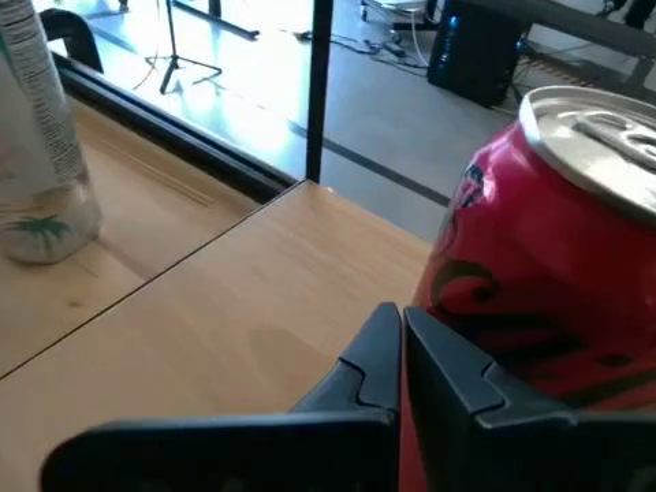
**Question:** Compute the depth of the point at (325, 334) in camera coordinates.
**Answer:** It's roughly 19.1 cm from the lens.

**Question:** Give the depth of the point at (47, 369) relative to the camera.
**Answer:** 16.9 cm, roughly.

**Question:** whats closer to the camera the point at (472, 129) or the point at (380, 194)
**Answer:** The nearer one is the point at (380, 194).

